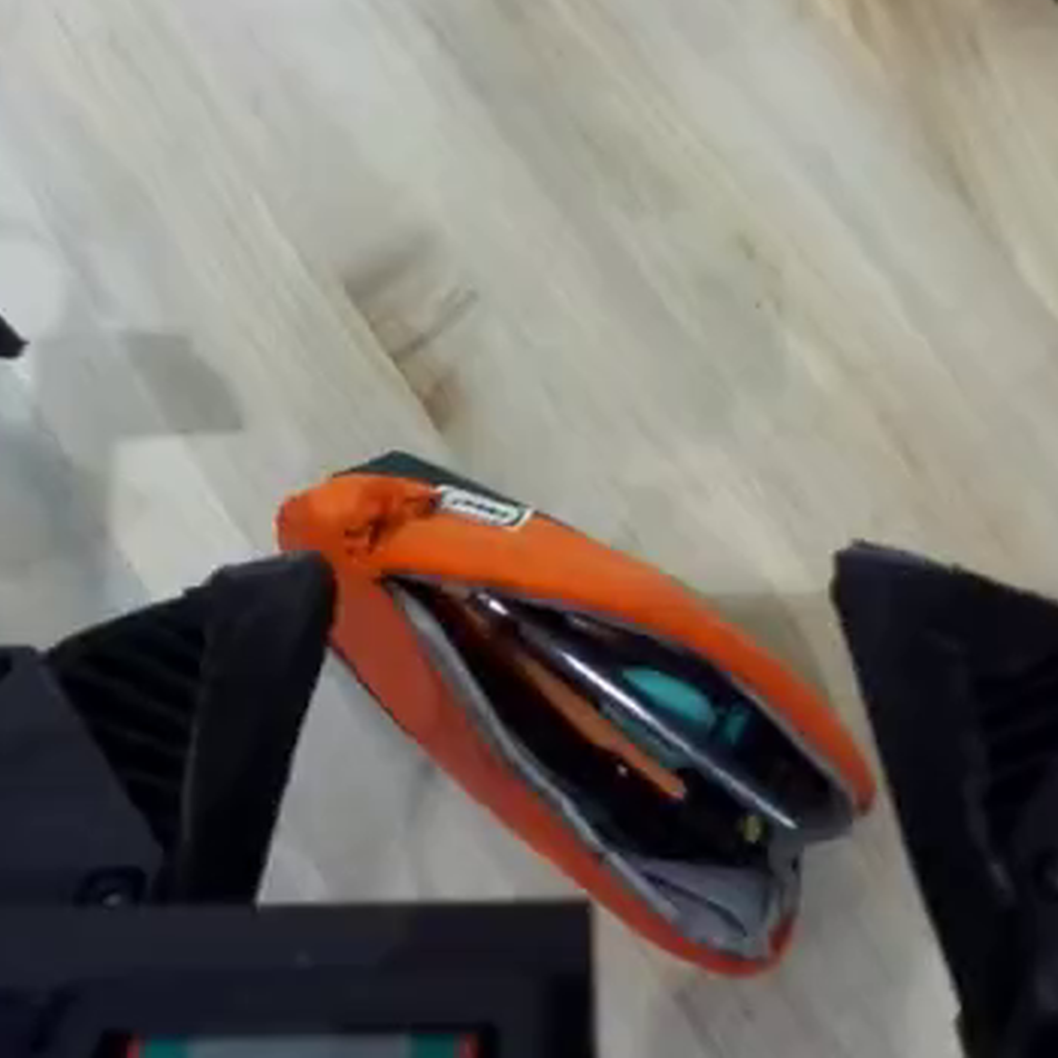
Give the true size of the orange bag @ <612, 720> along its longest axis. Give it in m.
Roughly 0.211 m

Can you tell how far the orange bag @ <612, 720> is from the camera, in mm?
Roughly 402 mm

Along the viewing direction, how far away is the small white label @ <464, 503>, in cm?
Roughly 40.2 cm

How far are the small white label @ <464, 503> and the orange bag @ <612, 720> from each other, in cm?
Roughly 9.6 cm

